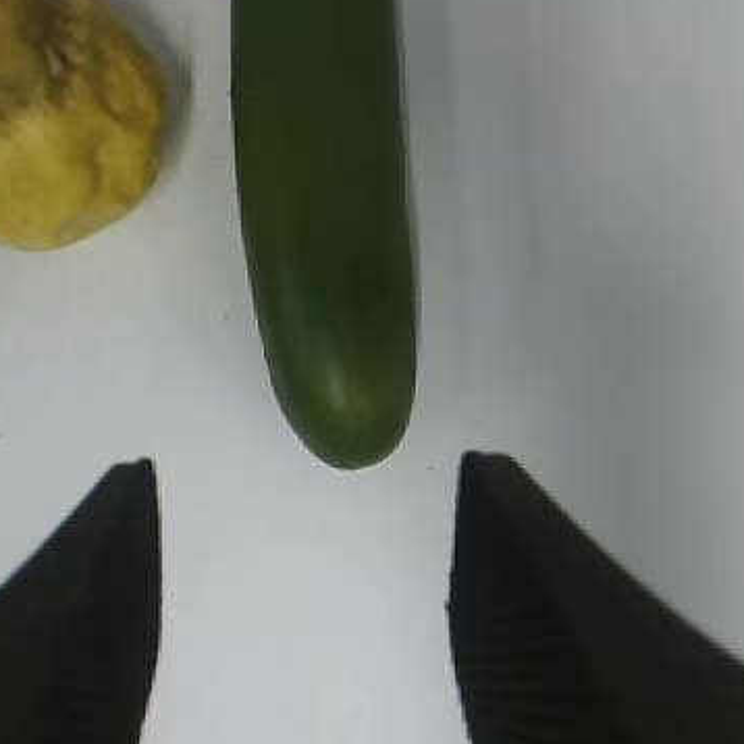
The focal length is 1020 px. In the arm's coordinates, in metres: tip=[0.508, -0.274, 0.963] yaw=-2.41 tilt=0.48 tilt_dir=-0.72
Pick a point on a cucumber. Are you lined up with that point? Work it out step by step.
Cucumber: at (319, 144)
Going straight down, the gripper lands at: (328, 441)
Offset right in the image: about -0.002 m
Offset up in the image: about 0.076 m
Image right, in the arm's axes = (cos(yaw), sin(yaw)) = (cos(-2.41), sin(-2.41)) = (-0.744, -0.668)
Image up, in the arm's axes = (-sin(yaw), cos(yaw)) = (0.668, -0.744)
Move = offset right * image right + offset up * image up = -0.002 * (-0.744, -0.668) + 0.076 * (0.668, -0.744) = (0.052, -0.055) m
Target = tip + move = (0.508, -0.274) + (0.052, -0.055) = (0.560, -0.329) m
Distance to move = sqrt(0.052^2 + (-0.055)^2) = 0.076 m
Lined up (within 0.02 m)? 0.076 >= 0.02, so no
